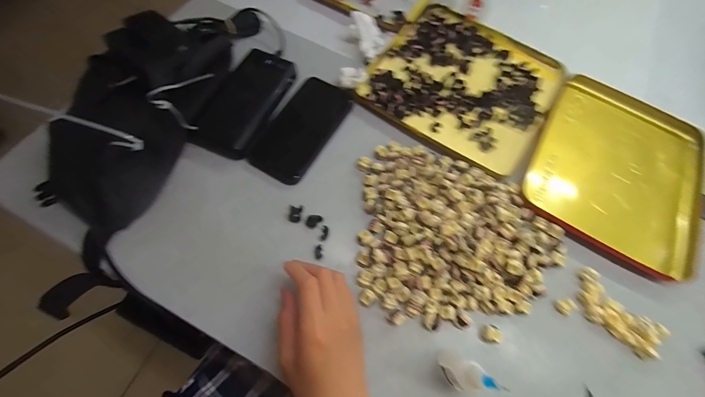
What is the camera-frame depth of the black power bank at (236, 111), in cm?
38.4
